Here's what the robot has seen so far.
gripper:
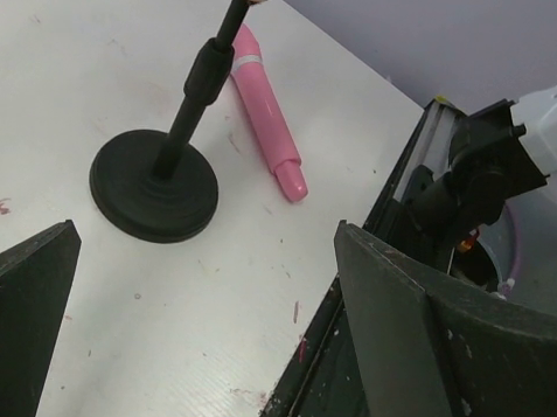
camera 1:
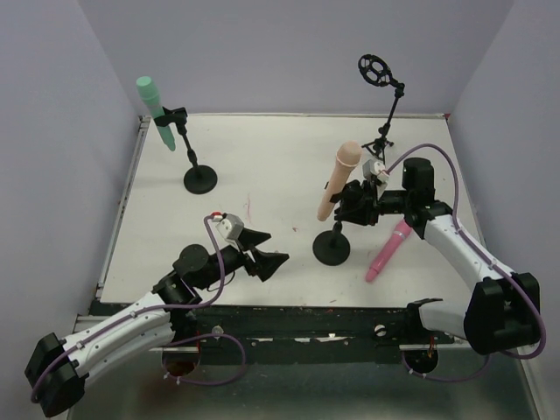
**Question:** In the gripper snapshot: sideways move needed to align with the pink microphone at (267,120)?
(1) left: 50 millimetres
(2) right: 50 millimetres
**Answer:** 2

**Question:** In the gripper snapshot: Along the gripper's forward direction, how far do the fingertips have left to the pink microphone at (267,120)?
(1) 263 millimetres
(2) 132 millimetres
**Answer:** 1

